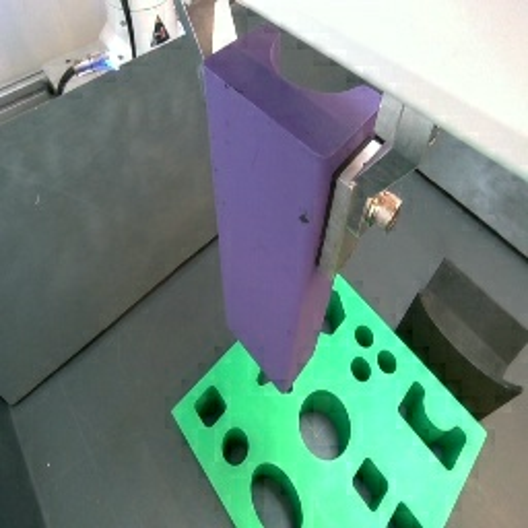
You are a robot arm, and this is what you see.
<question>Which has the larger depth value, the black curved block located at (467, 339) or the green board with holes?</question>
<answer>The black curved block</answer>
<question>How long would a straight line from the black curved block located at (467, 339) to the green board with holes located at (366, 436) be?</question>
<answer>19.8 centimeters</answer>
